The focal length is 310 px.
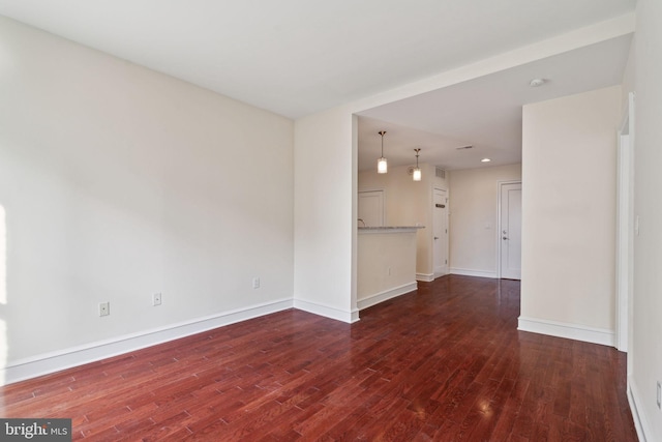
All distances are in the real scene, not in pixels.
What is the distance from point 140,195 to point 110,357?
1.48m

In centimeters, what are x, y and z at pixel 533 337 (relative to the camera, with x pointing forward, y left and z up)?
(325, -215, -124)

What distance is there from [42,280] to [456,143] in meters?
5.34

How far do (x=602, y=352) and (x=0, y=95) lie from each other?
5.45 metres

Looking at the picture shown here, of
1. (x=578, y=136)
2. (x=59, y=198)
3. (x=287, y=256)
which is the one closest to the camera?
(x=59, y=198)

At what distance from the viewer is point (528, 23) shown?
227cm

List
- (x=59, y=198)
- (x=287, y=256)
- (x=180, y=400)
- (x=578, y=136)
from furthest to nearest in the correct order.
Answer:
(x=287, y=256)
(x=578, y=136)
(x=59, y=198)
(x=180, y=400)

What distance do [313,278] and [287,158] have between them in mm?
1738

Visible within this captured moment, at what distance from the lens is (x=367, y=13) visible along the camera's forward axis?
2199mm

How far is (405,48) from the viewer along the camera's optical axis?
2613 mm

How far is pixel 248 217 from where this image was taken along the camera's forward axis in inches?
152

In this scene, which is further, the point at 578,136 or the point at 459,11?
the point at 578,136

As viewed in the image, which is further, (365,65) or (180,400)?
(365,65)

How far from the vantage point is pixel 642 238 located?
1769 mm

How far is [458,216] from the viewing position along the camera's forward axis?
7.33m

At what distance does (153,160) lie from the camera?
3.01 metres

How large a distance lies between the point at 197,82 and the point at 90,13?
3.56 ft

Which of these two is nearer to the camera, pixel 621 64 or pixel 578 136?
pixel 621 64

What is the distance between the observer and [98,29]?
2402 millimetres

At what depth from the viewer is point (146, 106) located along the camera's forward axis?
2.97m

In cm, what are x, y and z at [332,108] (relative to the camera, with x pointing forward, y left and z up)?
(398, -2, 147)

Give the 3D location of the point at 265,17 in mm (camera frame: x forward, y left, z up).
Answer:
(2240, 482, 1495)

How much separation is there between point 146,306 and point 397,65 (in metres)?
3.35
